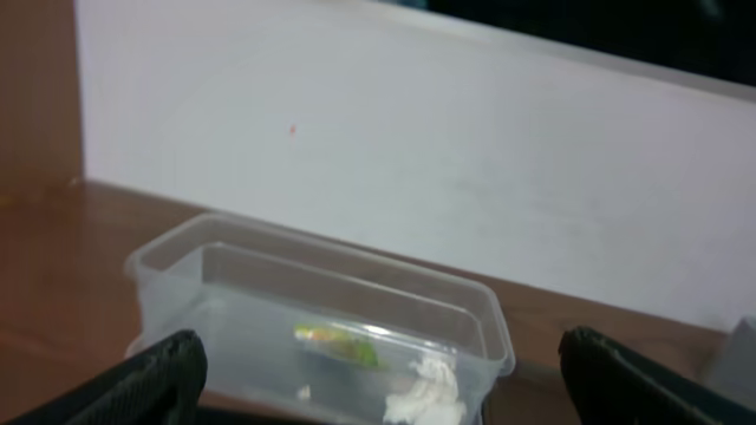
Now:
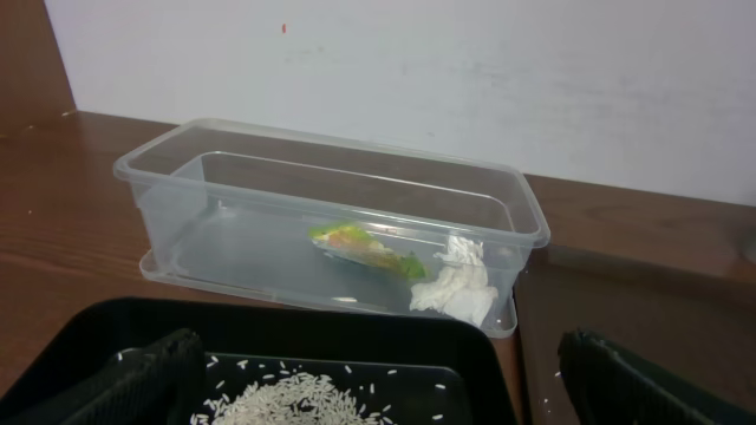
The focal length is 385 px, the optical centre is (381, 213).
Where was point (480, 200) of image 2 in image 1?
[456, 311]
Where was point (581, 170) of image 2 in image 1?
[553, 281]
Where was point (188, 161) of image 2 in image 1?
[190, 251]
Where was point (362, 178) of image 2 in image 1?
[349, 281]
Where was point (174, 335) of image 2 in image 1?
on the gripper
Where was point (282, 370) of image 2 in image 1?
out of view
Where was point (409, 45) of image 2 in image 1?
[402, 157]
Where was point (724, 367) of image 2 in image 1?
out of view
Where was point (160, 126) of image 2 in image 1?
[161, 202]
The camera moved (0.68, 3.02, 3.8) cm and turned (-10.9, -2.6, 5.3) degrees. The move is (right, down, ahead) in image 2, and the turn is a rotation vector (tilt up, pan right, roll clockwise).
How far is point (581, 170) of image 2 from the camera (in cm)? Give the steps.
In image 1: (553, 281)
Lens distortion: small
With the camera's turn undone = (553, 281) rotated by (10.9, 2.6, -5.3) degrees = (575, 191)
Shift in y = 191 - 170 = 21 px
Pixels from centre = 191 - 213 = -22 px
Depth = (focal length * move down - pixels from centre * move ahead) / shift = (385 * 3.02 - (-22) * 3.8) / 21 = (1162.7 - (-83.6)) / 21 = 1246.3 / 21 = 59.3 cm
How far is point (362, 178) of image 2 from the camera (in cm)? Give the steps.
In image 1: (349, 281)
Lens distortion: small
With the camera's turn undone = (349, 281) rotated by (10.9, 2.6, -5.3) degrees = (370, 209)
Shift in y = 209 - 178 = 31 px
Pixels from centre = 209 - 213 = -4 px
Depth = (focal length * move down - pixels from centre * move ahead) / shift = (385 * 3.02 - (-4) * 3.8) / 31 = (1162.7 - (-15.2)) / 31 = 1177.9 / 31 = 38.0 cm
